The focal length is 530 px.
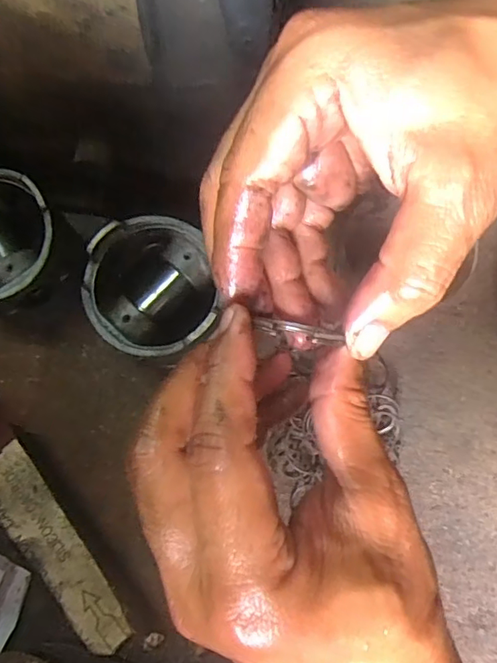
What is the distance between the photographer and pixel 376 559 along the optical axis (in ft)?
0.504

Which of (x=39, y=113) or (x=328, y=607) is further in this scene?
(x=39, y=113)

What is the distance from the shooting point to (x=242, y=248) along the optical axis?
0.165m

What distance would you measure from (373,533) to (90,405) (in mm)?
298

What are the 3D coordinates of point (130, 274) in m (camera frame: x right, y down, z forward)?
(-0.091, -0.044, 0.406)

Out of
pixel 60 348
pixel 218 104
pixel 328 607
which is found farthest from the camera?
pixel 60 348

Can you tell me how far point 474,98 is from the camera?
146 mm

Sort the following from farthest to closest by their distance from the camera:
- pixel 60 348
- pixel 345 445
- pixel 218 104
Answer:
pixel 60 348, pixel 218 104, pixel 345 445

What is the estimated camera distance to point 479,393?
401mm

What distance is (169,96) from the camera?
1.085 feet

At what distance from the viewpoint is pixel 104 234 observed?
13.53 inches

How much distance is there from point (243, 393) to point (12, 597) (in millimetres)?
326

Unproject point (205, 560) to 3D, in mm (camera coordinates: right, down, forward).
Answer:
(-11, 61, 140)

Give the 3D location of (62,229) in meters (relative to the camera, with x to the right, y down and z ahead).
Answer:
(-0.155, -0.085, 0.437)

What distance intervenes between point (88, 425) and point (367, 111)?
33.0 cm

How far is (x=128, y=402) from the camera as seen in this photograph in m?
0.409

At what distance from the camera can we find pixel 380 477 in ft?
0.541

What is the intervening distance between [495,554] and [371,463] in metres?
0.279

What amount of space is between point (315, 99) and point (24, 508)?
360mm

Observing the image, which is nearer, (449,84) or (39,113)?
(449,84)

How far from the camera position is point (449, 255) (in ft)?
0.497

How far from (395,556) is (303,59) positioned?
0.480 ft

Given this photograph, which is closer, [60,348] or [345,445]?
[345,445]
